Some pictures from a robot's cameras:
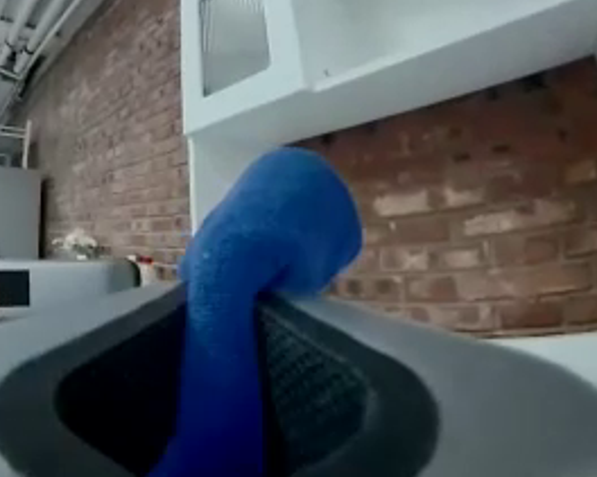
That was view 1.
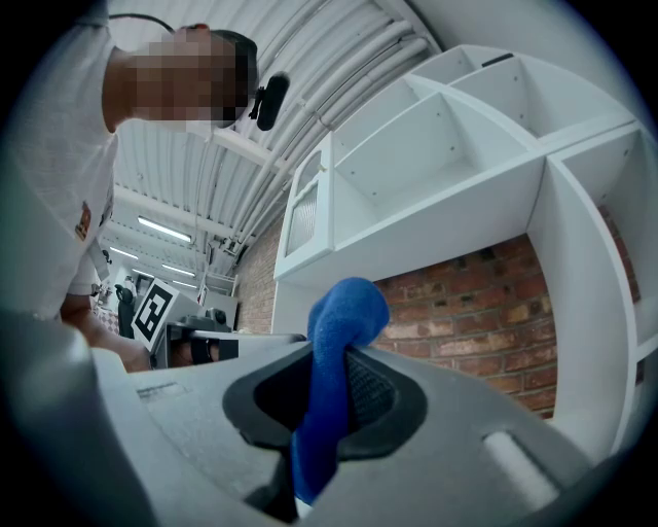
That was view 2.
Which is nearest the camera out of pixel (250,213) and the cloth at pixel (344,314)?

the cloth at pixel (344,314)

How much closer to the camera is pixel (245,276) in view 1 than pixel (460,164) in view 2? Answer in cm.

26.0 cm

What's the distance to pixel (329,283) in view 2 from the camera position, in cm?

55.7 cm

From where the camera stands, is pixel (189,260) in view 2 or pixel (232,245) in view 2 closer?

pixel (232,245) in view 2

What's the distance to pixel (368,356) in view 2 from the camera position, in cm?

7.9 cm

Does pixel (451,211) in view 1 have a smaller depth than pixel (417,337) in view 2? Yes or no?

no

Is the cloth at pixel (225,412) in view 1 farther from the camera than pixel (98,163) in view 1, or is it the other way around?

pixel (98,163) in view 1

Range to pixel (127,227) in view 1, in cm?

141.0 cm

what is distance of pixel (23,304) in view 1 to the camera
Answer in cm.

15.4 cm

